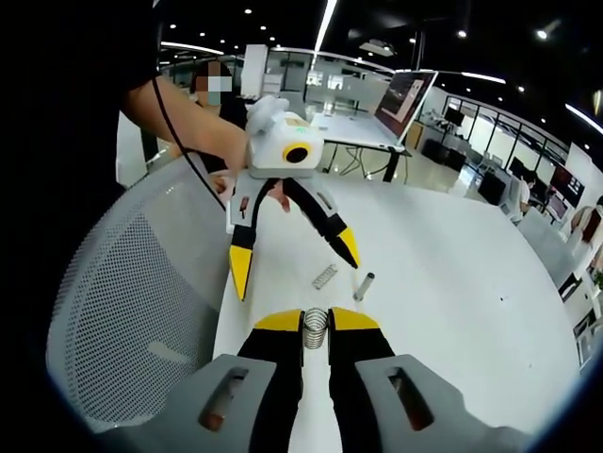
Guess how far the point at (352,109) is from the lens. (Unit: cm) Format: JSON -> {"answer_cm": 455.9}
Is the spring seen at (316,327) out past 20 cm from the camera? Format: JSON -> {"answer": false}
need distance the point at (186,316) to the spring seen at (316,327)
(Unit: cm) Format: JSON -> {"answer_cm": 19.2}
